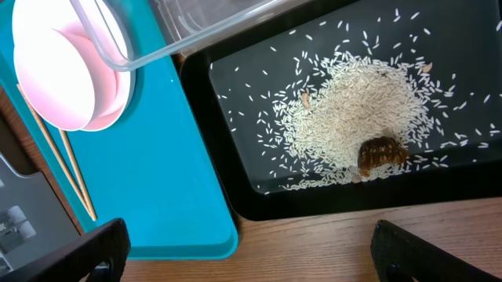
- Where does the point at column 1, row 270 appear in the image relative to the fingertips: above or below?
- below
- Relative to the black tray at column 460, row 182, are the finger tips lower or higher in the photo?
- lower
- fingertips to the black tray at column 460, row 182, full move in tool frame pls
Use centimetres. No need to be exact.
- right: 18 cm, down: 5 cm and forward: 11 cm
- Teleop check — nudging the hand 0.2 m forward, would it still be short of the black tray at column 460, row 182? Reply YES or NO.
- NO
